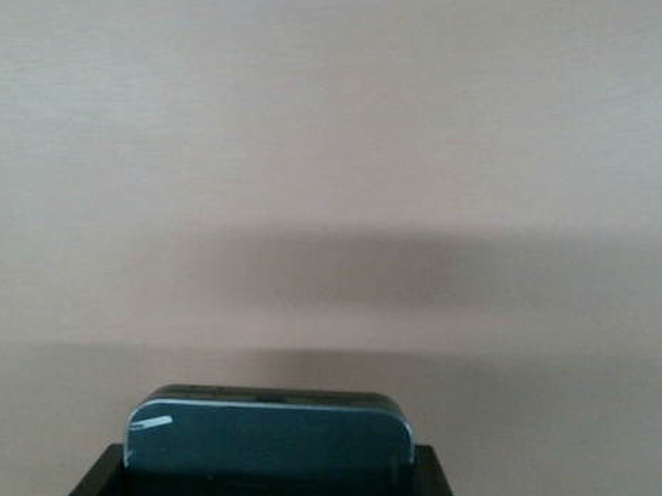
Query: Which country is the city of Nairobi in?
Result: Nairobi is in Kenya.
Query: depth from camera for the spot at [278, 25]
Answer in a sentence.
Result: The spot at [278, 25] sits 21.2 centimeters from the camera.
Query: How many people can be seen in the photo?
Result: Zero
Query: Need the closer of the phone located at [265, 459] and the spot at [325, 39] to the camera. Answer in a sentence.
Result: Weighing the phone located at [265, 459] against the spot at [325, 39] for camera distance, the nearer is the phone located at [265, 459].
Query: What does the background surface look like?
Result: It is a plain, smooth, pale greyish-beige surface with soft shadows across it.
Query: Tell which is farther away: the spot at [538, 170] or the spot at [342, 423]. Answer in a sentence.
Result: Checking the spot at [538, 170] against the spot at [342, 423], the farther from the camera turns out to be the spot at [538, 170].
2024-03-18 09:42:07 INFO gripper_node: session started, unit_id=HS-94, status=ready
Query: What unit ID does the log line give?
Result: The unit ID is HS-94.
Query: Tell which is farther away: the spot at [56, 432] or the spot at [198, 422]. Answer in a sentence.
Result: For the spot at [56, 432] versus the spot at [198, 422], the deeper object is the spot at [56, 432].
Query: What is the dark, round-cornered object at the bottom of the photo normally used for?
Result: It looks like a phone, which is normally used for making calls and sending messages.
